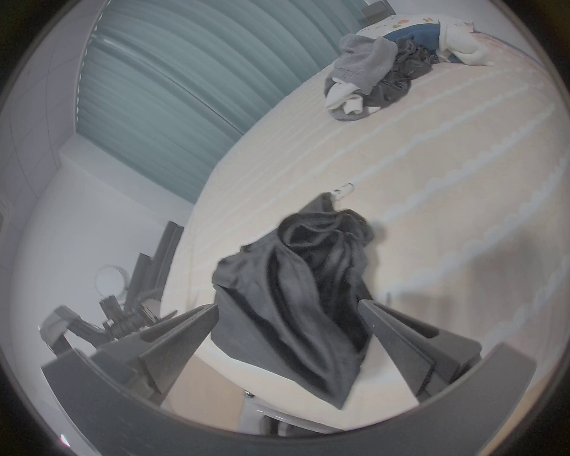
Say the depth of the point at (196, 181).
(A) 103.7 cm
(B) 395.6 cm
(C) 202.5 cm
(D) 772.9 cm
C
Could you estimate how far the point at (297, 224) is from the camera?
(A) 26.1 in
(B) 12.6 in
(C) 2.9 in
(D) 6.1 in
D
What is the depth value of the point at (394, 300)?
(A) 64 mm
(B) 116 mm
B
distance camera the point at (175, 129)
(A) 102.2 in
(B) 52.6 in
B
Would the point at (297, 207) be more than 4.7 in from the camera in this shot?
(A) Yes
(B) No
A
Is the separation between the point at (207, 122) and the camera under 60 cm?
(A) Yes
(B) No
B
